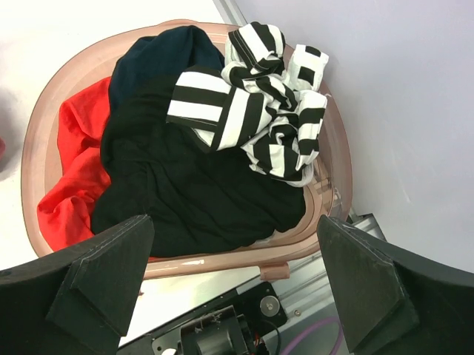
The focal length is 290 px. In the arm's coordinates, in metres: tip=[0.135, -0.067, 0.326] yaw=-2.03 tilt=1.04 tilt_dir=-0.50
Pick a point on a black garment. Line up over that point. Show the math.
Black garment: at (208, 205)
Spot straight below the gripper: (218, 222)
Gap right in the picture: about -0.013 m
Gap up in the picture: about 0.022 m
Picture right, in the arm's axes = (cos(yaw), sin(yaw)) = (cos(-2.03), sin(-2.03)) = (-0.443, -0.896)
Picture up, in the arm's axes = (-sin(yaw), cos(yaw)) = (0.896, -0.443)
Move = gap right * picture right + gap up * picture up = -0.013 * (-0.443, -0.896) + 0.022 * (0.896, -0.443) = (0.025, 0.002) m
Goal = tip + move = (0.135, -0.067) + (0.025, 0.002) = (0.160, -0.065) m
Distance to move = sqrt(0.025^2 + 0.002^2) = 0.025 m
Lined up already (within 0.02 m)? 0.025 >= 0.02, so no
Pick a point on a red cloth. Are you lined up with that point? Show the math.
Red cloth: at (64, 210)
Spot straight below the gripper: (218, 222)
Gap right in the picture: about -0.191 m
Gap up in the picture: about 0.012 m
Picture right, in the arm's axes = (cos(yaw), sin(yaw)) = (cos(-2.03), sin(-2.03)) = (-0.443, -0.896)
Picture up, in the arm's axes = (-sin(yaw), cos(yaw)) = (0.896, -0.443)
Move = gap right * picture right + gap up * picture up = -0.191 * (-0.443, -0.896) + 0.012 * (0.896, -0.443) = (0.095, 0.166) m
Goal = tip + move = (0.135, -0.067) + (0.095, 0.166) = (0.230, 0.099) m
Distance to move = sqrt(0.095^2 + 0.166^2) = 0.191 m
Lined up (within 0.02 m)? 0.191 >= 0.02, so no
